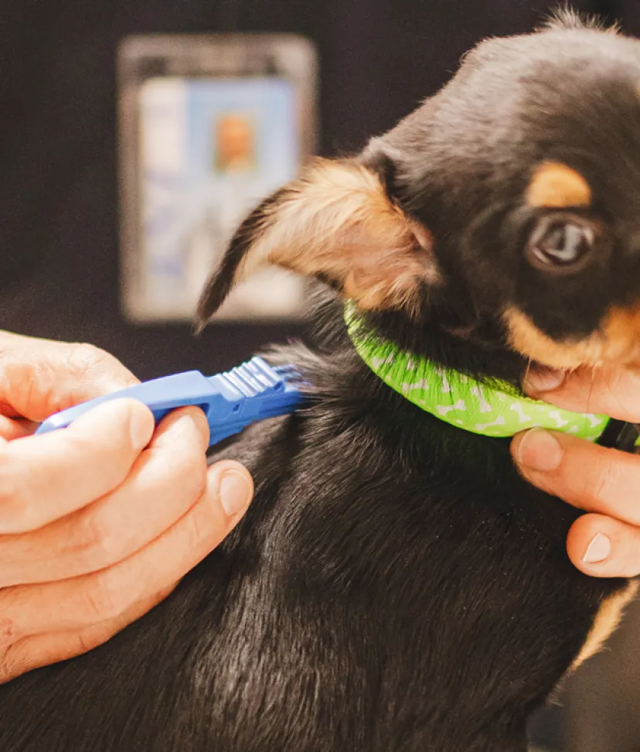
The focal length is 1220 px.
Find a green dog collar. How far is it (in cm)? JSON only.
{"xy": [463, 394], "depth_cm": 33.2}
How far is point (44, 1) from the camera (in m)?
0.442
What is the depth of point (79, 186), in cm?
45.2
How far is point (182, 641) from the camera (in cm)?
31.8
